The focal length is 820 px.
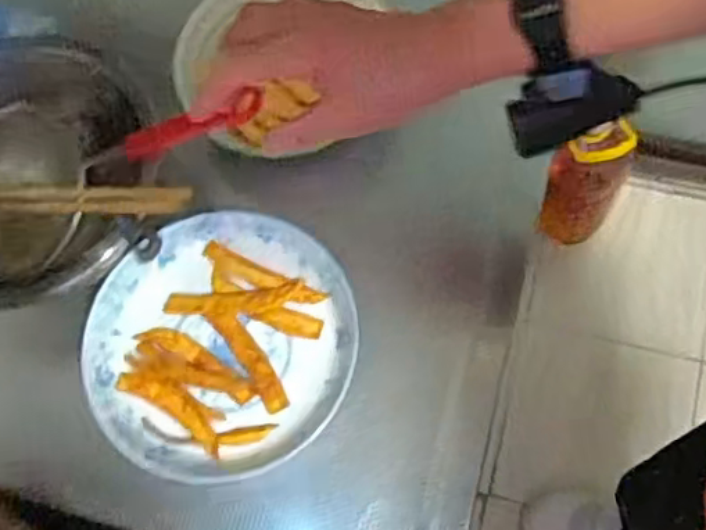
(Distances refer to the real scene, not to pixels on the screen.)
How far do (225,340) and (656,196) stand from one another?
1025mm

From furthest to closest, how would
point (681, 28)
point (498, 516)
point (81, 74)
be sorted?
point (498, 516) > point (81, 74) > point (681, 28)

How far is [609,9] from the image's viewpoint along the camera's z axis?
42.0 cm

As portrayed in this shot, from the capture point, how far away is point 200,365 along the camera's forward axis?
0.618 metres

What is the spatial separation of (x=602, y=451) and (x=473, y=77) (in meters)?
1.032

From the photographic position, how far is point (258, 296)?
2.053 ft

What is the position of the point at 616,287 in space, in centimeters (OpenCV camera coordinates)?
(45.1, 3.9, 139.1)

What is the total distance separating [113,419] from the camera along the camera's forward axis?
0.596m

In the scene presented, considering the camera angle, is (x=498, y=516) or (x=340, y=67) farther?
(x=498, y=516)

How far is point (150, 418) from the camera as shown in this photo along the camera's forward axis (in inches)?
23.80

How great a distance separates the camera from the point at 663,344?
1.361 metres

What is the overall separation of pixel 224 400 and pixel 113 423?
7.8cm

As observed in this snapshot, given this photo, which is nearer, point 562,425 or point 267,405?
point 267,405

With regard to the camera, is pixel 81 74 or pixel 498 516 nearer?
pixel 81 74

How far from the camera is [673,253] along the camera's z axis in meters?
1.400

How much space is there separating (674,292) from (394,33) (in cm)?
108.2

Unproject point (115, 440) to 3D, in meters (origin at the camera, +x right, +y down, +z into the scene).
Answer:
(-0.167, 0.124, 0.591)

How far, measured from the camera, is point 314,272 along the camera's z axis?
0.623 metres

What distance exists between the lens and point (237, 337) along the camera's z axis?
2.047 ft

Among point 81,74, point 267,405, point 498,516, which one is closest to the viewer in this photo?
point 267,405

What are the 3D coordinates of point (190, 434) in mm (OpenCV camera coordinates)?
(-117, 123, 602)

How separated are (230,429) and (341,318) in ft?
0.373

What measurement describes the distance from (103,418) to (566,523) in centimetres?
91.3
